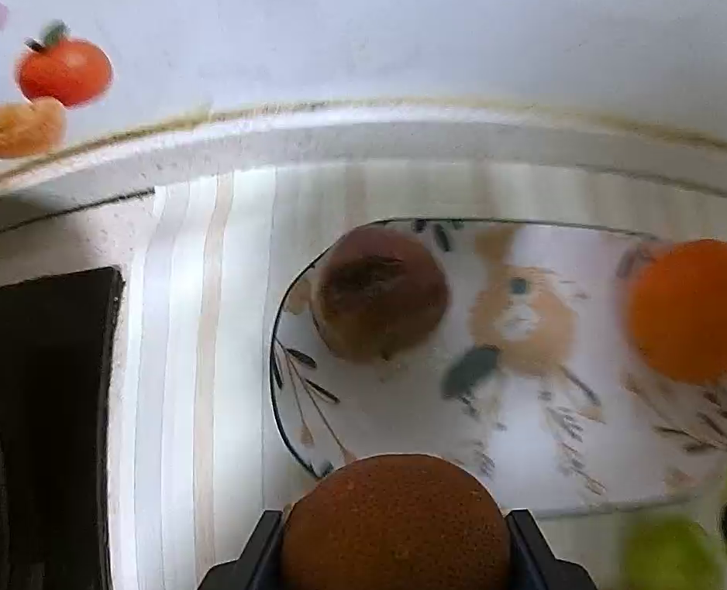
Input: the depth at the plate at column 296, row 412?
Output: approximately 22.1 cm
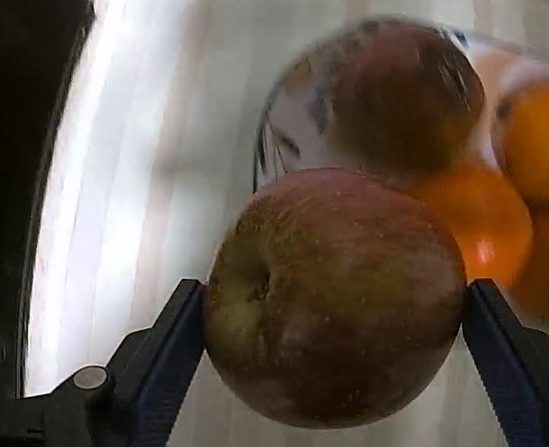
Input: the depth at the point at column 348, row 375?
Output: approximately 8.1 cm
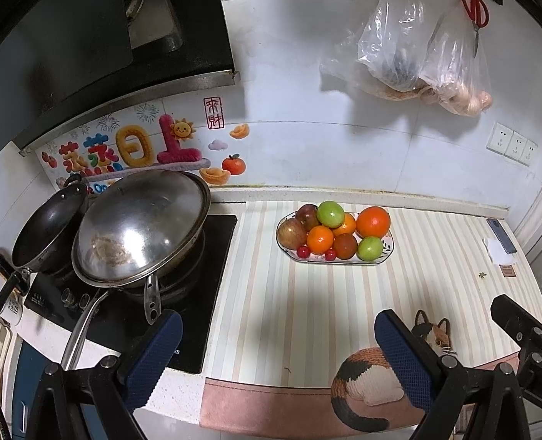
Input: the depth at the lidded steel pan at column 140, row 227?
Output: approximately 35.1 cm
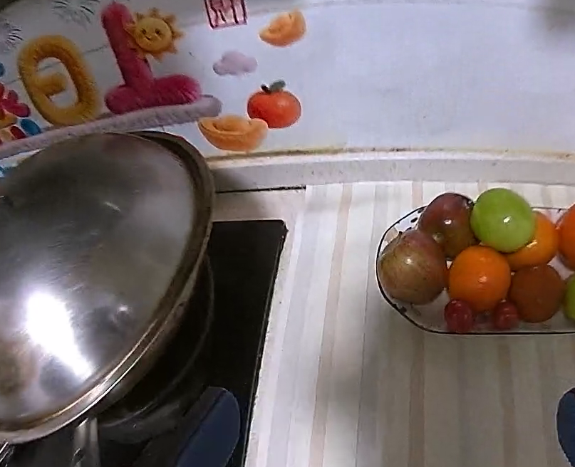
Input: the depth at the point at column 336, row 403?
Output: approximately 36.4 cm
